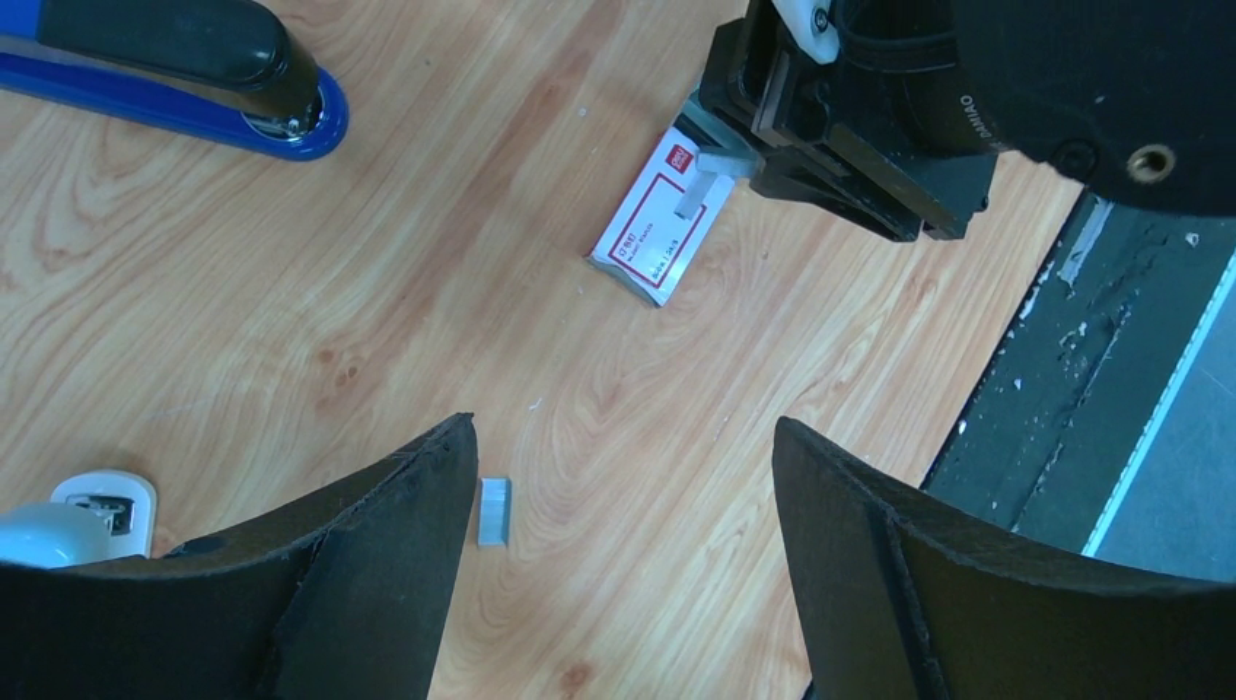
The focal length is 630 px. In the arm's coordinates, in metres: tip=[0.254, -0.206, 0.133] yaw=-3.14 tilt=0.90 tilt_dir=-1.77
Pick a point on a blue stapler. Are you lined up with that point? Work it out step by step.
Blue stapler: pixel (191, 66)
Spot straight below the gripper: (549, 389)
Offset right in the image: about -0.113 m
Offset up in the image: about 0.096 m
Image right, in the arm's axes = (cos(yaw), sin(yaw)) = (cos(-3.14), sin(-3.14)) = (-1.000, -0.002)
Image up, in the arm's axes = (-sin(yaw), cos(yaw)) = (0.002, -1.000)
Move = offset right * image right + offset up * image up = -0.113 * (-1.000, -0.002) + 0.096 * (0.002, -1.000) = (0.113, -0.096) m
Target = tip + move = (0.254, -0.206) + (0.113, -0.096) = (0.367, -0.302) m
Length of the move = sqrt(0.113^2 + (-0.096)^2) = 0.148 m
Lined up (within 0.02 m)? 0.148 >= 0.02, so no
